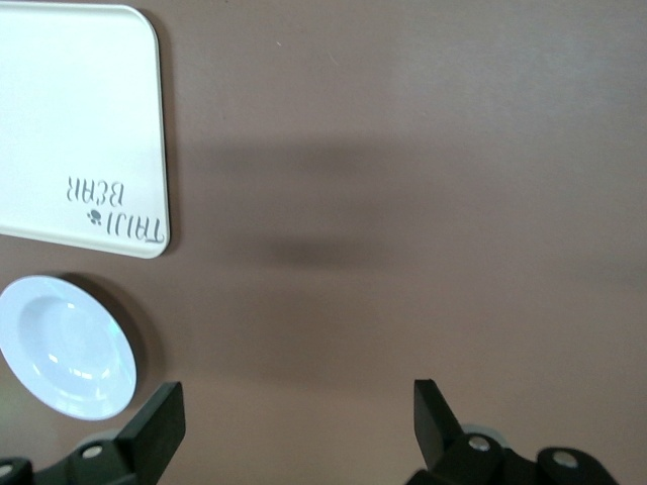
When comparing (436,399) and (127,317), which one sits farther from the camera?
(127,317)

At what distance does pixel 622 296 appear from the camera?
364 mm

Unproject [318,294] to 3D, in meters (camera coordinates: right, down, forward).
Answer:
(-0.008, 0.056, 0.439)

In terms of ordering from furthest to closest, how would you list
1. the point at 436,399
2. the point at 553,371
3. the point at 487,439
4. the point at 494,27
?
the point at 553,371 > the point at 494,27 > the point at 436,399 > the point at 487,439

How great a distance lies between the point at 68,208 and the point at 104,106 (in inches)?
5.61

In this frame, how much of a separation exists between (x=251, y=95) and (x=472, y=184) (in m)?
0.231

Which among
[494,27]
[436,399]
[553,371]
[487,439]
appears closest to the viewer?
[487,439]

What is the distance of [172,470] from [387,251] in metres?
0.497

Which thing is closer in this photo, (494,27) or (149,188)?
(494,27)

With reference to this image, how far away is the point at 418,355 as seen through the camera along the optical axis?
43.3cm

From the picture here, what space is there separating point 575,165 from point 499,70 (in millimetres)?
106

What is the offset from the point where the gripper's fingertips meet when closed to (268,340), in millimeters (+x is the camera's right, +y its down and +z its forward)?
(-59, 57, 311)

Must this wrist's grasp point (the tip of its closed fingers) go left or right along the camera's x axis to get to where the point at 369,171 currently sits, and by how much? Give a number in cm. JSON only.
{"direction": "right", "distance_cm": 5.3}

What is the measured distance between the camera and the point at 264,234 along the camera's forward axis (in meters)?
0.432

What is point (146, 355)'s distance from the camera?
53.4cm

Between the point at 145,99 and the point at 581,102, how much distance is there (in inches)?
16.39

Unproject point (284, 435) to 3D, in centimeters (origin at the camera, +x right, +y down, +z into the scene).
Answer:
(-5.5, 25.6, 51.9)

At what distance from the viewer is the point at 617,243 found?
35.1 centimetres

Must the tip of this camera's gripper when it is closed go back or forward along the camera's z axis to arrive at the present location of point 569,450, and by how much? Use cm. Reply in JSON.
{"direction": "back", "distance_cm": 6.6}

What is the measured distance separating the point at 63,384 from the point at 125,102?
417 mm

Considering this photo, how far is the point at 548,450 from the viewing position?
10.1cm

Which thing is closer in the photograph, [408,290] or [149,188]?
[408,290]

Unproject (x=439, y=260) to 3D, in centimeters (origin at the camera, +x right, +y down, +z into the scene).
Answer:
(11.4, 1.6, 39.4)

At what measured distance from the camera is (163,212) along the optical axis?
0.443 meters

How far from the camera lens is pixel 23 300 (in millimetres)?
511

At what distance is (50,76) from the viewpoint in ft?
1.410

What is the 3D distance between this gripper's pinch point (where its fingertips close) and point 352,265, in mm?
260
